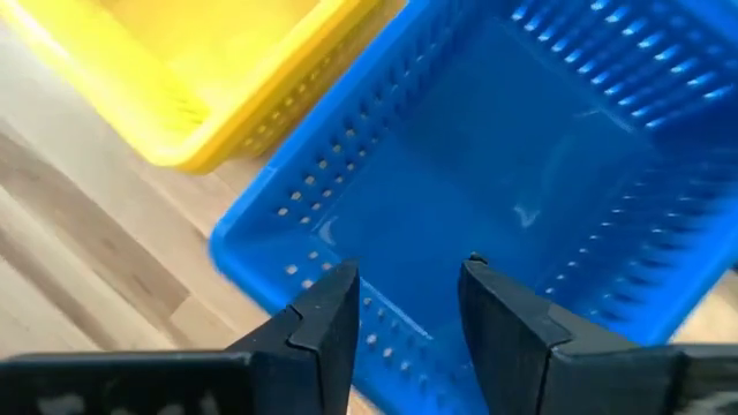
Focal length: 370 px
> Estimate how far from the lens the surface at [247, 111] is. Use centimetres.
11.1 cm
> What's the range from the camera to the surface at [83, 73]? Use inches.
4.1 in
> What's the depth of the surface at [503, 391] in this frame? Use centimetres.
7.8 cm
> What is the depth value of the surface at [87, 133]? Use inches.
12.8 in
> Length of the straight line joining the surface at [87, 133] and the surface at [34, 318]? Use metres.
0.163 m
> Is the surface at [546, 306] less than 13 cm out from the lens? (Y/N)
Y
